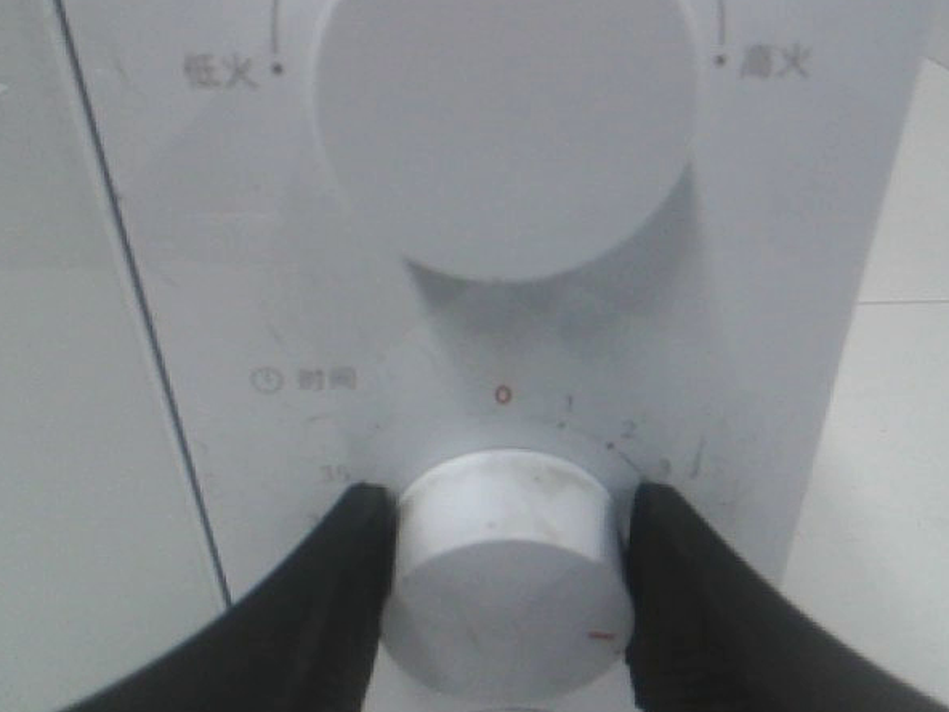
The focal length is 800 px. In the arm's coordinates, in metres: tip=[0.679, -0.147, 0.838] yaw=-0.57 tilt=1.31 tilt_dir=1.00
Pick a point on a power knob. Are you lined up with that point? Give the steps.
Power knob: pixel (500, 116)
Where the gripper would land if it went straight down: (507, 541)
Offset right in the image ≈ -0.001 m
Offset up in the image ≈ -0.006 m (measured in the arm's xy plane; from this camera angle, the point appears above the landing spot)
Image right, in the arm's axes = (cos(yaw), sin(yaw)) = (cos(-0.57), sin(-0.57)) = (0.842, -0.540)
Image up, in the arm's axes = (-sin(yaw), cos(yaw)) = (0.540, 0.842)
Move = offset right × image right + offset up × image up = -0.001 × (0.842, -0.540) + (-0.006) × (0.540, 0.842) = (-0.004, -0.005) m
New position = tip + move = (0.679, -0.147) + (-0.004, -0.005) = (0.675, -0.152) m
Length of the move = √((-0.004)² + (-0.005)²) = 0.006 m
Lined up (within 0.02 m)? 0.006 < 0.02, so yes
